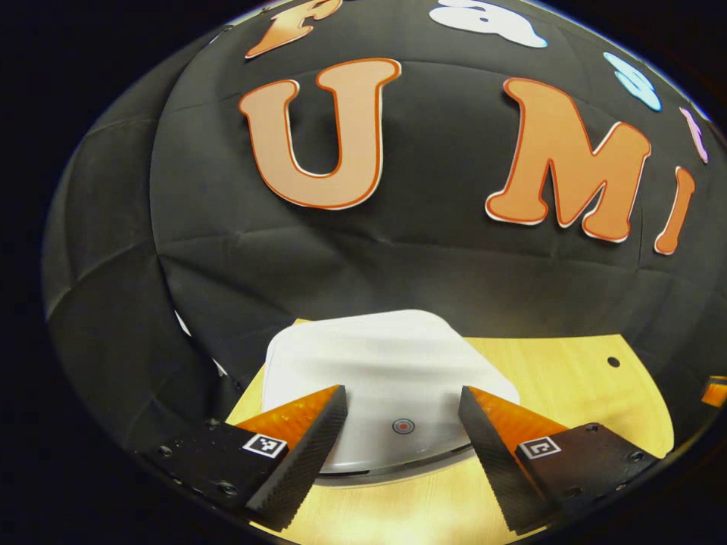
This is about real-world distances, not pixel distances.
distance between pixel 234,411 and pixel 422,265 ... 558 millimeters
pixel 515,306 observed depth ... 493 millimeters
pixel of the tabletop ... 569,378
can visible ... no
